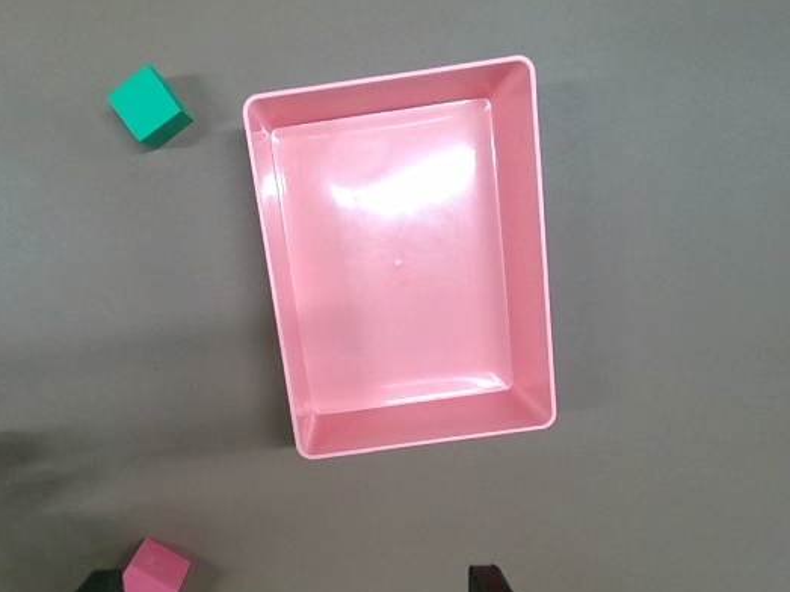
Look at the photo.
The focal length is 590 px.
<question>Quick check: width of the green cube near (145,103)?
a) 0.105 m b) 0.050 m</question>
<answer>b</answer>
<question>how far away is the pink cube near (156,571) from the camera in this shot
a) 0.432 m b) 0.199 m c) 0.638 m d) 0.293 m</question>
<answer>c</answer>
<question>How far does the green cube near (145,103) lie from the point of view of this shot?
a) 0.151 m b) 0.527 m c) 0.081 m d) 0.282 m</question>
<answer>b</answer>
